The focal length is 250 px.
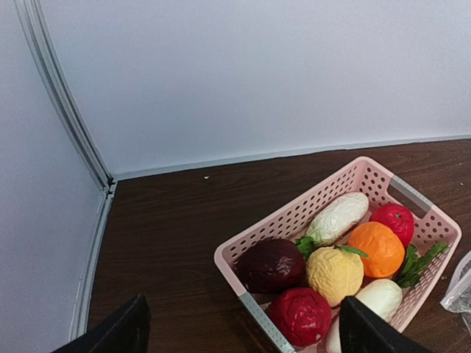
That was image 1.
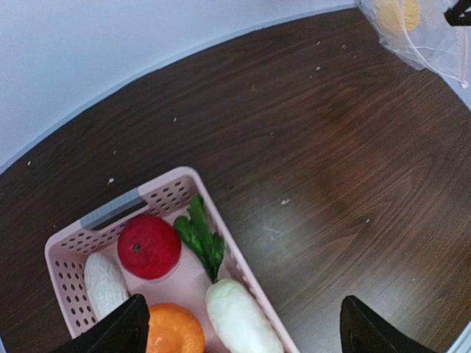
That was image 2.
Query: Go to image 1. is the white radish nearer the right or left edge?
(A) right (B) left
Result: (A) right
